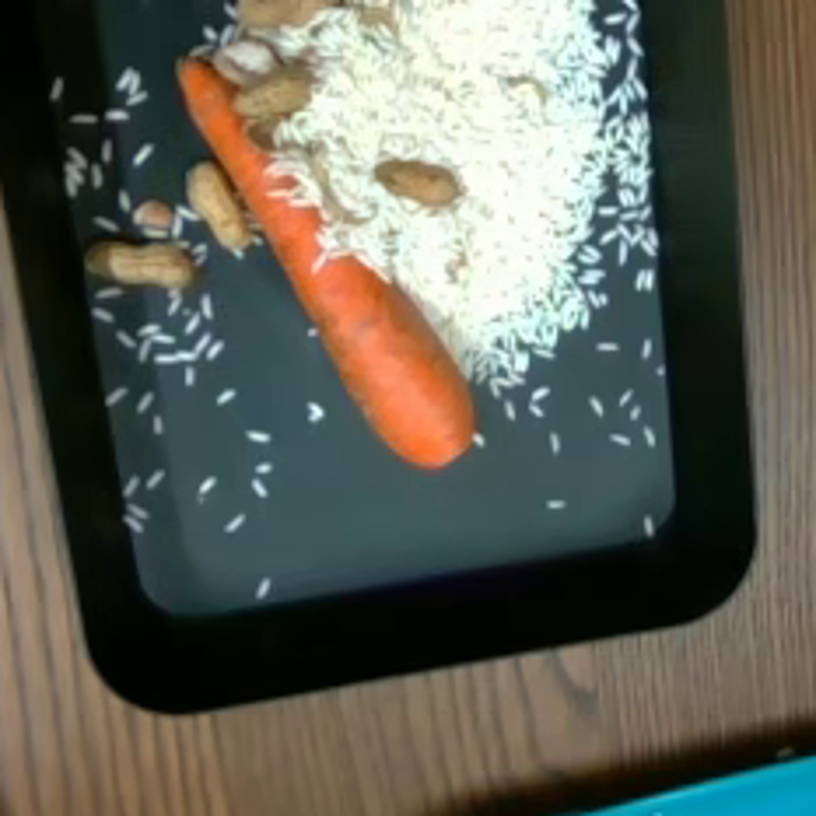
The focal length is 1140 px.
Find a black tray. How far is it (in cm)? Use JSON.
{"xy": [386, 569], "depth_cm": 34.6}
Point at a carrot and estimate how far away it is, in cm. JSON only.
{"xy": [400, 376], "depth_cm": 31.2}
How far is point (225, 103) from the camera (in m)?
0.297
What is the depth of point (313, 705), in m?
0.350
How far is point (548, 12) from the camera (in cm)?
31.9
